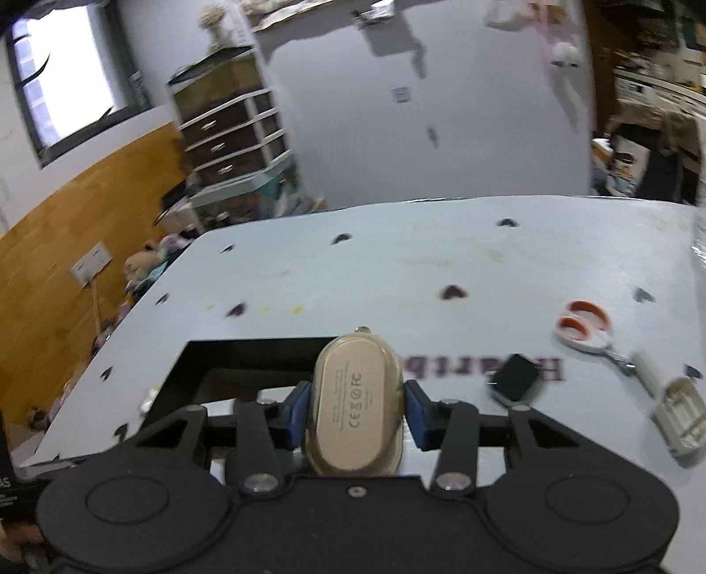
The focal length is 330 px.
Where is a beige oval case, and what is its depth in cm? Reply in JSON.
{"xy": [353, 402], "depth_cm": 12.4}
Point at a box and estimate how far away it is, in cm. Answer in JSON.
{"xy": [247, 358], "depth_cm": 29.9}
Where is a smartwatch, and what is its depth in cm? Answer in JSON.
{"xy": [514, 378], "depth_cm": 24.6}
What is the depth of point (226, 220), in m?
1.089
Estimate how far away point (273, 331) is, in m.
0.390
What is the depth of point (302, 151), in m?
1.194
